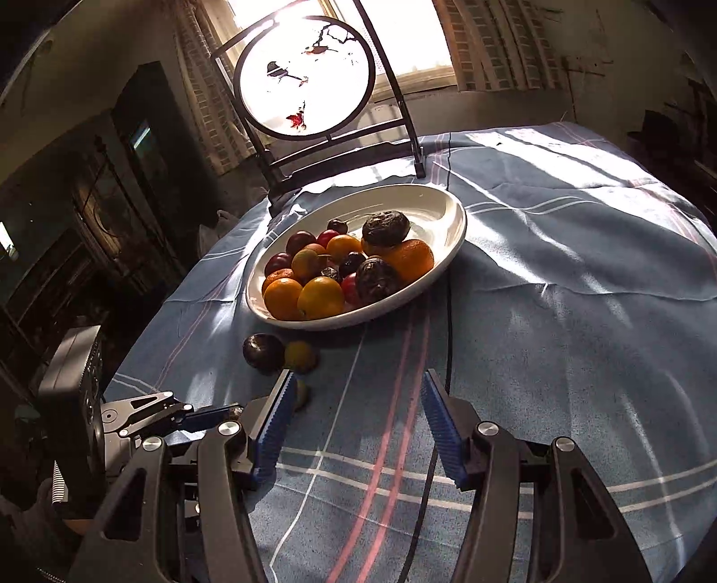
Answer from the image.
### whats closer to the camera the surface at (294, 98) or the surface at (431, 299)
The surface at (431, 299).

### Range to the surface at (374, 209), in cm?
About 37.2cm.

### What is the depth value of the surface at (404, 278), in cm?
About 21.6cm.

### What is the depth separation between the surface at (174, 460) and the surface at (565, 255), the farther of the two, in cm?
About 13.8cm.

